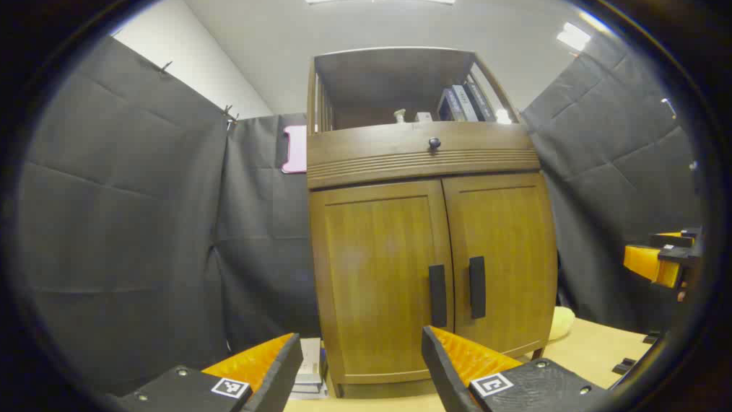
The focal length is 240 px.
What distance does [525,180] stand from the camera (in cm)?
46.0

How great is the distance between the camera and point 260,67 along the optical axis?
204.8 cm

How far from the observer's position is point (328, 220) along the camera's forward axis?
0.460m

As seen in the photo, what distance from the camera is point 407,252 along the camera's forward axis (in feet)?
1.446

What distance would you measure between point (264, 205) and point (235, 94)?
70.41 inches

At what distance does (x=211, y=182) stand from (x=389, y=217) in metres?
1.033

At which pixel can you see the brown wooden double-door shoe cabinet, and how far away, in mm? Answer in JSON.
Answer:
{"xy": [428, 246], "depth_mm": 442}

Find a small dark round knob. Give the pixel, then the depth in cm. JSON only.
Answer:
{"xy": [434, 143], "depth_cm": 47.9}

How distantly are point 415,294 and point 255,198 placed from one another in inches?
38.46

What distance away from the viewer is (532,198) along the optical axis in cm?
44.9

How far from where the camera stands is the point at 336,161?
19.63 inches

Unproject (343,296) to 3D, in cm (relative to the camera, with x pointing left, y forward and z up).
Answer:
(4.3, 42.4, -20.5)

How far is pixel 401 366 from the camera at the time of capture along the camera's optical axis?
39.1 centimetres

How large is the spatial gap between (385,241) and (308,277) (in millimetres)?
710

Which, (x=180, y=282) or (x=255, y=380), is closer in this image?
(x=255, y=380)

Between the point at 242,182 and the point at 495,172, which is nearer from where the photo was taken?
the point at 495,172

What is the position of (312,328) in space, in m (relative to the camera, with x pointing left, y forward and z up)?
(0.254, 0.937, -0.662)

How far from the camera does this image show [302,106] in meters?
2.908

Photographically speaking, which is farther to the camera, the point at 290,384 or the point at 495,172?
the point at 495,172
